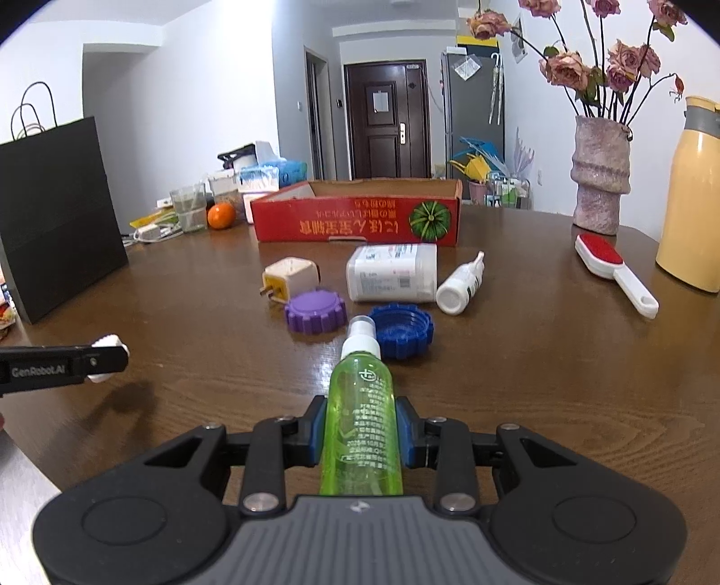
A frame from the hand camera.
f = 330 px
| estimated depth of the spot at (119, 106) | 2505 millimeters |
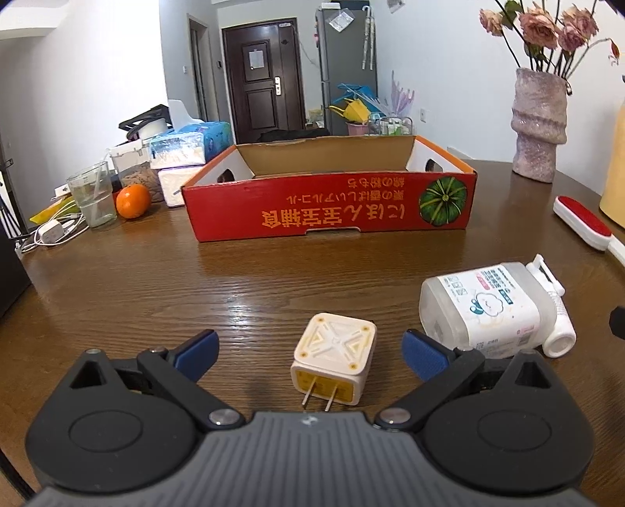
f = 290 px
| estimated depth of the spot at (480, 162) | 568 millimeters |
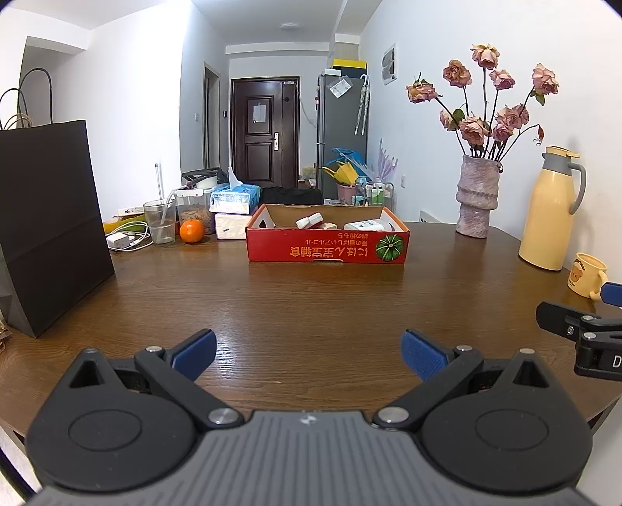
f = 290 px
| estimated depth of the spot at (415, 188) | 1887 millimeters |
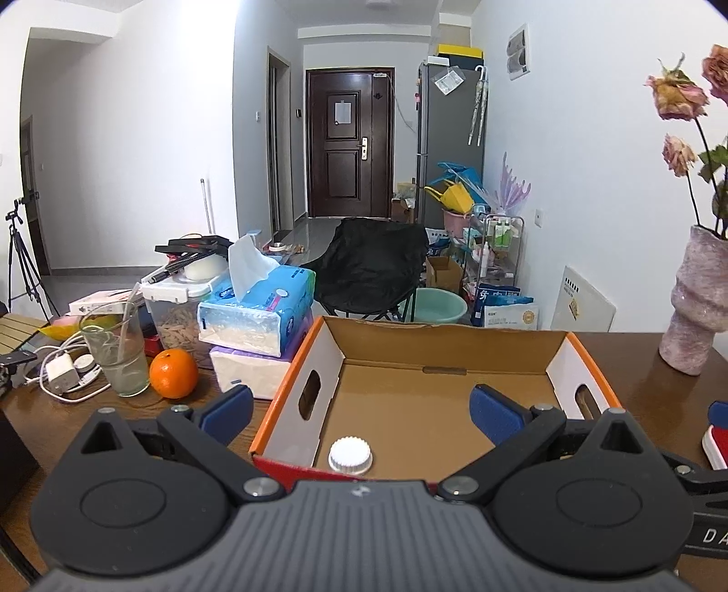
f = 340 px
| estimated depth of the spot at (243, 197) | 2623 millimeters |
